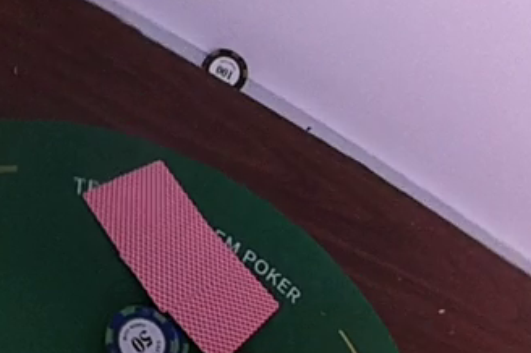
From one end to the other, the pink-backed card is roughly 5.1 inches.
